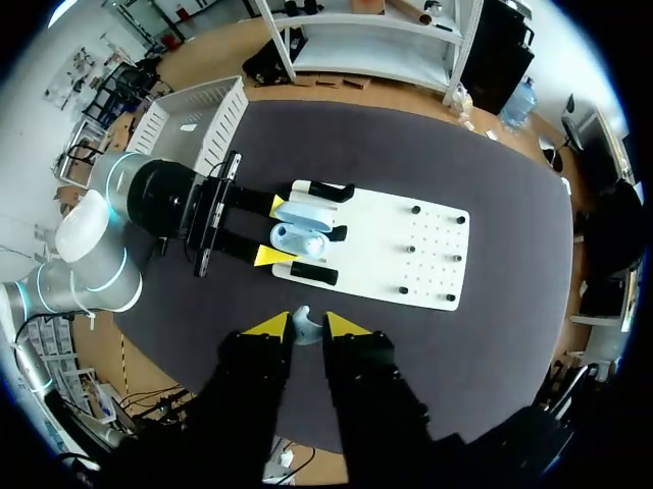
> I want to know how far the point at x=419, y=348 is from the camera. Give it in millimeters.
I'd estimate 274 mm.
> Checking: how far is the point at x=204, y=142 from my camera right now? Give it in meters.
Estimated at 0.314 m.
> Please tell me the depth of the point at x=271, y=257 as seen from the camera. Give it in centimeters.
It's roughly 19.5 cm from the lens.
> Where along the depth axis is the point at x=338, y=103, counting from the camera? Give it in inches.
14.6 in, roughly.
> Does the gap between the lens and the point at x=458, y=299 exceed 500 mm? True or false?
False.
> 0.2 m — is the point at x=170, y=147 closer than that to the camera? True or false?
False.
